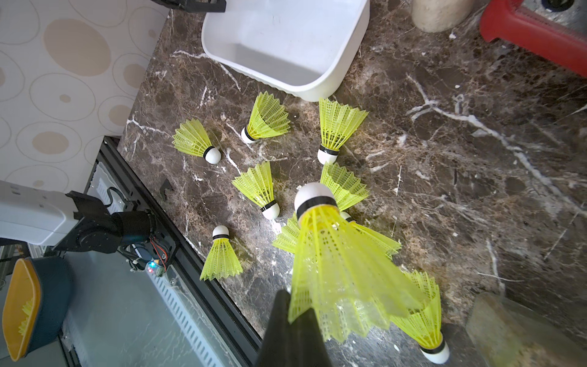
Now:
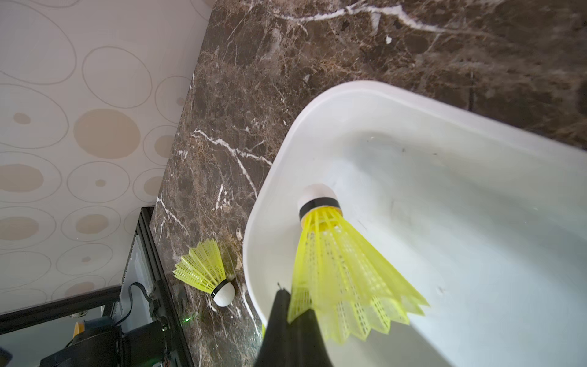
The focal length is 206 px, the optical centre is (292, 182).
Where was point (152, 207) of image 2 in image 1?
[117, 135]
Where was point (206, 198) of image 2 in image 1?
[189, 101]
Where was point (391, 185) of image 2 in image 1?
[321, 53]
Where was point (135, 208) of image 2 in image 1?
[97, 135]
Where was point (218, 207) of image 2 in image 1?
[203, 104]
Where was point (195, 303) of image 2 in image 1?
[180, 185]
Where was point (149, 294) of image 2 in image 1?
[126, 197]
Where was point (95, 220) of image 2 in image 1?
[54, 139]
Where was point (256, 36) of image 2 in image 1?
out of view
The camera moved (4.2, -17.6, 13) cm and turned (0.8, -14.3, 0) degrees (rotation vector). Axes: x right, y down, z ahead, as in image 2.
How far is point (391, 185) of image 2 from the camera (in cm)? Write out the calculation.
Same point in image 1: (321, 53)
Lens distortion: small, but non-square pixels can throw off triangulation
Estimated depth ≈ 15.8 cm
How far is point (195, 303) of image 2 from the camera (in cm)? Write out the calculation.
Same point in image 1: (180, 185)
Lens distortion: small, but non-square pixels can throw off triangulation
Estimated depth ≈ 34.4 cm
